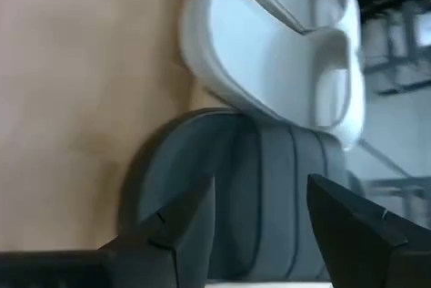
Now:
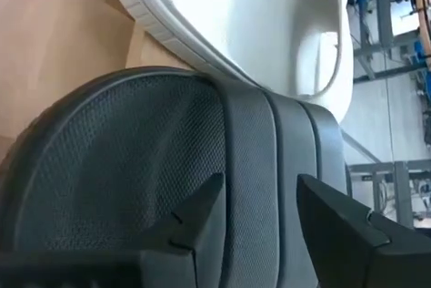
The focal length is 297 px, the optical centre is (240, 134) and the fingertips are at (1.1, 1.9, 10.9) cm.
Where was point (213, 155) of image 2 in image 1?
[249, 175]
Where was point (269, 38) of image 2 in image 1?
[293, 81]
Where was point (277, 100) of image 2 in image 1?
[296, 132]
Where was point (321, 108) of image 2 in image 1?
[331, 135]
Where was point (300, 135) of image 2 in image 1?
[312, 158]
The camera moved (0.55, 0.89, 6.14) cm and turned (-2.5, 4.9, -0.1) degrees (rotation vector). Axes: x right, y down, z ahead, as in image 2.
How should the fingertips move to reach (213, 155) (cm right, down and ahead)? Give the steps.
Same point in image 1: (249, 175)
Lens distortion: too large to triangulate
Depth by eye ≈ 11.1 cm
Right of the camera = (x − centre x) × depth / focal length = (213 − 240) × 11.1 / 297 = -1.0 cm
Down from the camera = (y − centre y) × depth / focal length = (155 − 134) × 11.1 / 297 = 0.8 cm
From the fingertips = (right, down, depth) − fingertips = (-1.0, 0.8, 11.1) − (1.1, 1.9, 10.9) = (-2.1, -1.1, 0.2) cm
Between the fingers? maybe
